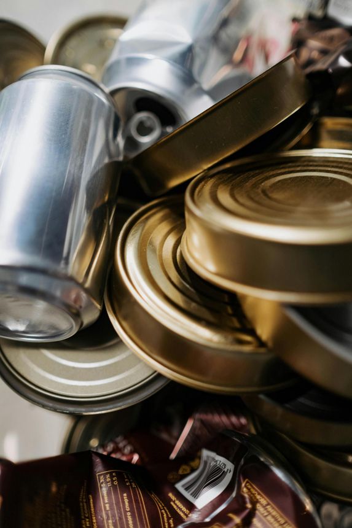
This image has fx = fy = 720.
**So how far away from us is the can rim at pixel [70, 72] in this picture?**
Estimated at 15.5 in.

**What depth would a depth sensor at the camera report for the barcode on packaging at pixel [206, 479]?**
Depth: 14.8 in.

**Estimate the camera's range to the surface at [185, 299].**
I'd estimate 14.6 in.

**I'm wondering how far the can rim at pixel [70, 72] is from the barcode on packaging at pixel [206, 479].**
About 9.1 in.

